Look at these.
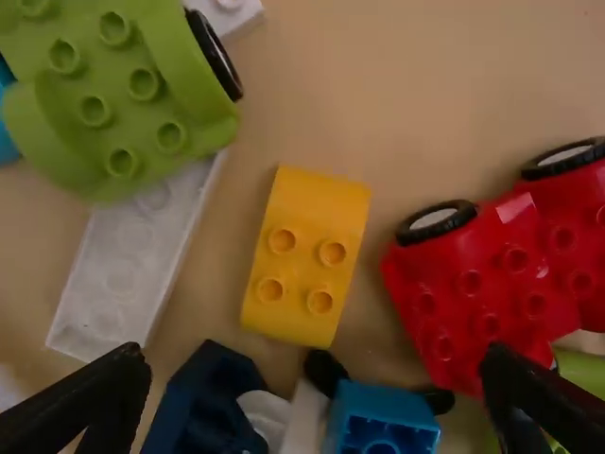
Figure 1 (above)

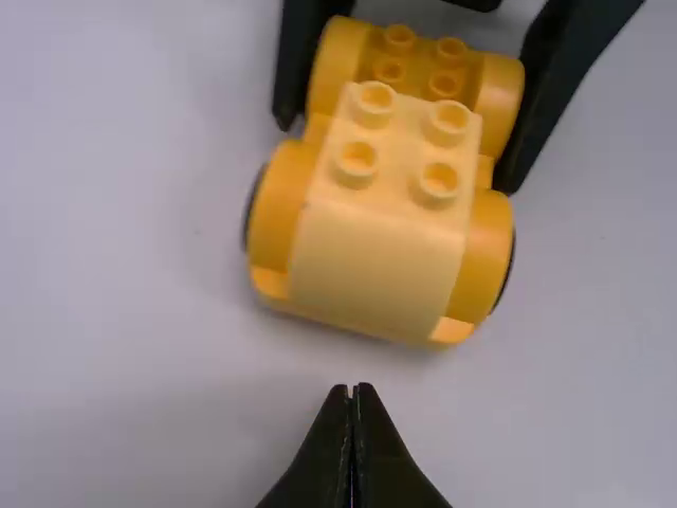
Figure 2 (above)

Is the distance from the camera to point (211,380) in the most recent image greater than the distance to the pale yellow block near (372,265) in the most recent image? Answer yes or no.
Yes.

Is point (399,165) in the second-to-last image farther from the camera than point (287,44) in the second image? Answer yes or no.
Yes.

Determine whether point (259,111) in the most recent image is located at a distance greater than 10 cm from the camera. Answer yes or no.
Yes.

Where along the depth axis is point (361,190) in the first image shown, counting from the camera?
Roughly 12.2 cm.

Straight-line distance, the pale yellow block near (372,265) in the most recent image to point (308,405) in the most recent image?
Roughly 4.3 cm.

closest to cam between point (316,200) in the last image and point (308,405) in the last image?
Point (316,200) in the last image.

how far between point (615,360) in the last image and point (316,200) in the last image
Roughly 9.9 cm.

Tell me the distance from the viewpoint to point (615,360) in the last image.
Roughly 11.7 cm.

